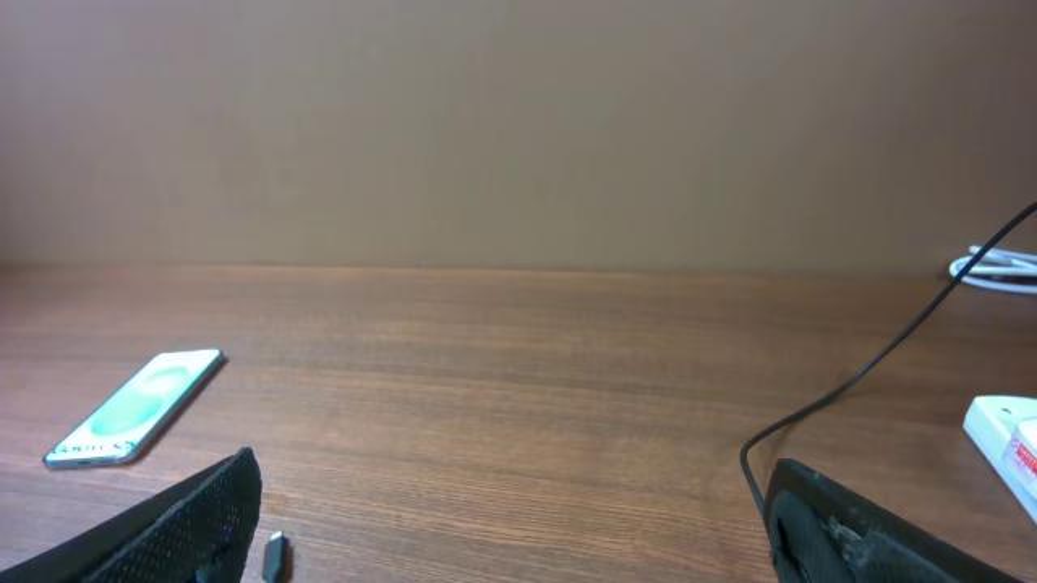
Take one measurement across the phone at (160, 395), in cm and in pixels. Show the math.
Actual span ≈ 14.2 cm
Edge pixels: (82, 467), (213, 348)
Apparent span = √((213 - 82)² + (467 - 348)²) = 177 px
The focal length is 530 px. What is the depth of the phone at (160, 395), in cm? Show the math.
Depth = focal length · actual span / apparent span = 530 · 14.2 / 177 = 42.5 cm
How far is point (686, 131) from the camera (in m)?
0.536
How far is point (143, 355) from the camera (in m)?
0.521
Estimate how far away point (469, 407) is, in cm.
40.8
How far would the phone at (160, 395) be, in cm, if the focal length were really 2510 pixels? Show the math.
Depth = focal length · actual span / apparent span = 2510 · 14.2 / 177 = 201.4 cm
